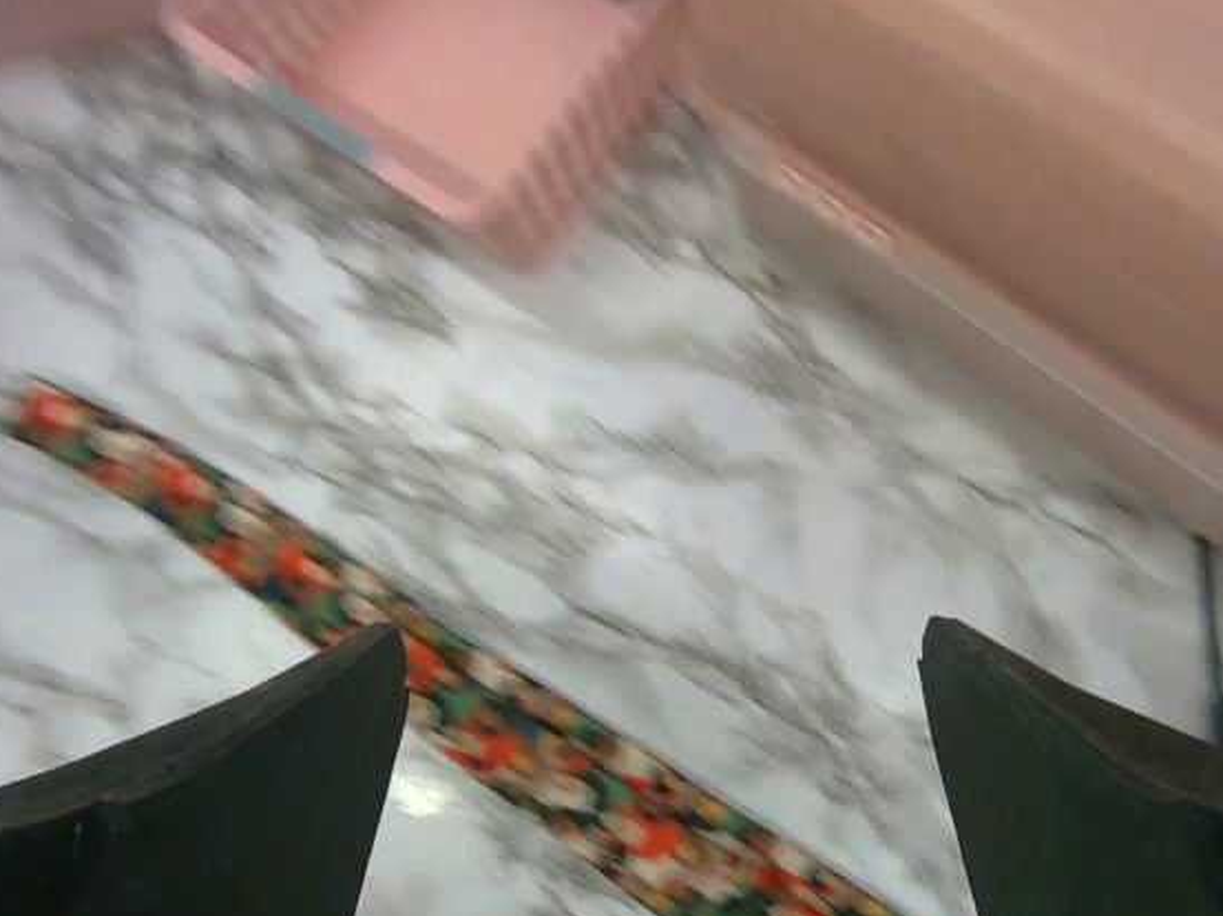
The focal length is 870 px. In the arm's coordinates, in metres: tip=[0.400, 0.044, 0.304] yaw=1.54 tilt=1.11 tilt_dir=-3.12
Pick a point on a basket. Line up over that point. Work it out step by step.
Basket: at (487, 102)
Where the gripper would land: (756, 701)
Offset right in the picture ≈ -0.142 m
Offset up in the picture ≈ 0.337 m
Picture right, in the arm's axes = (cos(yaw), sin(yaw)) = (cos(1.54), sin(1.54)) = (0.031, 1.000)
Picture up, in the arm's axes = (-sin(yaw), cos(yaw)) = (-1.000, 0.031)
Move = offset right * picture right + offset up * picture up = -0.142 * (0.031, 1.000) + 0.337 * (-1.000, 0.031) = (-0.341, -0.132) m
Goal = tip + move = (0.400, 0.044) + (-0.341, -0.132) = (0.059, -0.088) m
Distance to move = sqrt((-0.341)^2 + (-0.132)^2) = 0.366 m
Lined up before the move (within 0.02 m)? 0.366 >= 0.02, so no
